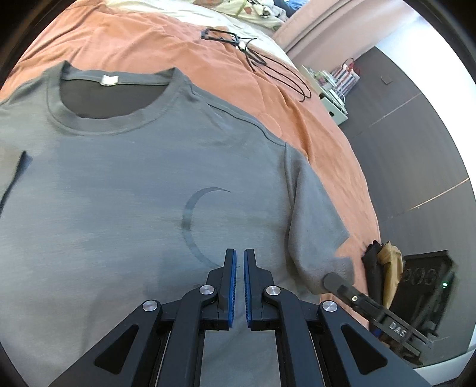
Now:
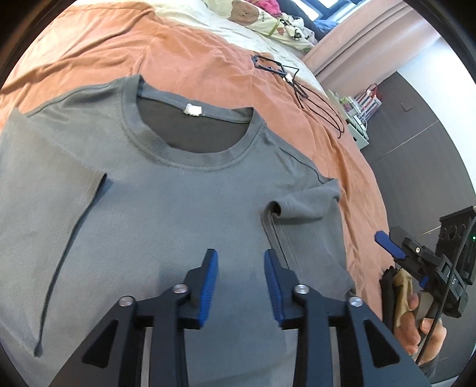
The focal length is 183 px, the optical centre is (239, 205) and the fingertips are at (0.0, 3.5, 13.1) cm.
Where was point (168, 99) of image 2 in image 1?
[89, 76]
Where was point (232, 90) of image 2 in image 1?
[162, 58]
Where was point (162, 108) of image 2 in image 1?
[82, 85]
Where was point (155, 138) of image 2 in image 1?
[66, 112]
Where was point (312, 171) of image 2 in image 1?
[256, 128]
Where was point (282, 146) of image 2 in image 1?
[212, 101]
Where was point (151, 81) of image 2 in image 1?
[79, 64]
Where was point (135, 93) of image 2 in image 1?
[59, 78]
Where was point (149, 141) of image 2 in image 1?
[61, 116]
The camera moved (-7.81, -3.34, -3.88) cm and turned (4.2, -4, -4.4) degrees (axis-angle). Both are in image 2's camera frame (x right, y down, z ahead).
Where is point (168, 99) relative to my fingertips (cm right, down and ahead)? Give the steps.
Match in image 1: (89, 76)
Lens distortion: too large to triangulate
Depth: about 18.3 cm
Right of the camera: about -8.6 cm
Down from the camera: about -12.9 cm
From the fingertips = (right, down, depth) - fingertips = (-8.6, -12.9, 18.3) - (0.0, 3.5, 13.1) = (-8.6, -16.4, 5.2) cm
Would closing now pinch that exact spot? no
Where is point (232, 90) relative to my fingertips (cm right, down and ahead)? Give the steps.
Match in image 1: (162, 58)
Lens distortion: too large to triangulate
Depth: about 25.4 cm
Right of the camera: about -1.1 cm
Down from the camera: about -18.7 cm
From the fingertips = (right, down, depth) - fingertips = (-1.1, -18.7, 25.4) - (0.0, 3.5, 13.1) = (-1.1, -22.2, 12.3) cm
Would closing now pinch that exact spot? no
